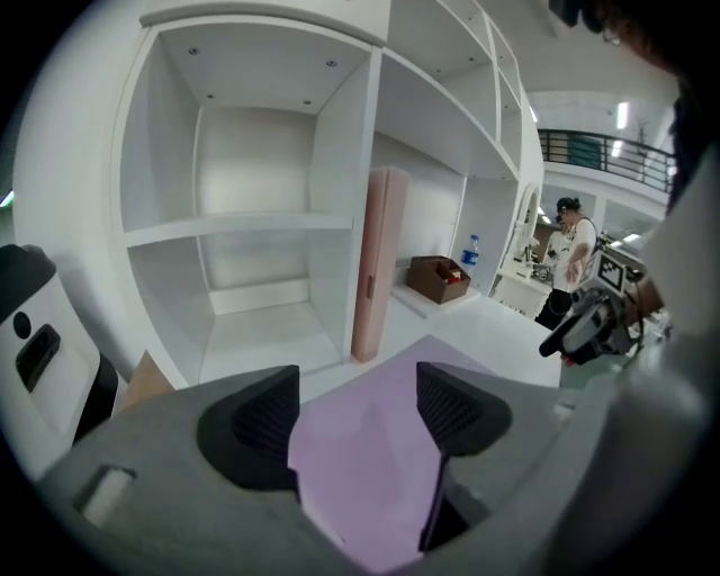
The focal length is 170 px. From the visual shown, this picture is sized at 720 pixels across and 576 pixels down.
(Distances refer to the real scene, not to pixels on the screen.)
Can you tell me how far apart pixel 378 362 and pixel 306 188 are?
0.425 metres

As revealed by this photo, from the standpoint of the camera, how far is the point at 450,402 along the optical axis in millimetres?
56

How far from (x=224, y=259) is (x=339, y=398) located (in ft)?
1.331

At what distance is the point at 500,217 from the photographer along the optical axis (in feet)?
1.833

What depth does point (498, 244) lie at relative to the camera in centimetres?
58.7

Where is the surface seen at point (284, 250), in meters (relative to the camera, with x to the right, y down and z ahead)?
(-0.205, -0.092, 0.425)

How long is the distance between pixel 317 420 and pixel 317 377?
3.37 inches

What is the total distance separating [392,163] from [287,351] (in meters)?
0.602

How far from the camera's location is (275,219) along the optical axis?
156 millimetres

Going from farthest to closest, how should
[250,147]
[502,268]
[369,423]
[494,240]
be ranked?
[502,268], [494,240], [250,147], [369,423]

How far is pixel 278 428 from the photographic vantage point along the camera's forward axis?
6.0cm

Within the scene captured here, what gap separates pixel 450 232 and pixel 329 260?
0.709m

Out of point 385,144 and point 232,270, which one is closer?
point 232,270

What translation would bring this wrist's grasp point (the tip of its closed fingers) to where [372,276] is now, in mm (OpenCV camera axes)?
(8, -66, 126)

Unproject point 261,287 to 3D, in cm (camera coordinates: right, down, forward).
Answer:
(-24.5, 0.6, 38.3)

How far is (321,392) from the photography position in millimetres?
233

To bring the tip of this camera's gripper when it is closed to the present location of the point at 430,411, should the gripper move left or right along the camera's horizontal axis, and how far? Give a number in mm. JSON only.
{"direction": "right", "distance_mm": 26}

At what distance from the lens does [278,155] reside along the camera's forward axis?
12.07 inches

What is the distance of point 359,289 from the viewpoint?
0.256 metres

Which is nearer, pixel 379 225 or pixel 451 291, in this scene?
pixel 379 225

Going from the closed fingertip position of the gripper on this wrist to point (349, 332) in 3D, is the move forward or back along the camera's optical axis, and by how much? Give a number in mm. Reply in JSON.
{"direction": "forward", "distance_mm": 158}

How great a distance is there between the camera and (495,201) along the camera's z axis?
55.9 cm

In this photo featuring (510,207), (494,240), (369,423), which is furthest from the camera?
(494,240)

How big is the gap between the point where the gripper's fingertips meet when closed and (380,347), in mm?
259

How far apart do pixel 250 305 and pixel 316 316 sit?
0.173 metres

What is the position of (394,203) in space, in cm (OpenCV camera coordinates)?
(4.2, -10.5, 20.4)

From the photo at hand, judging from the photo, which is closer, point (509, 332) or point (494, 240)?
point (509, 332)
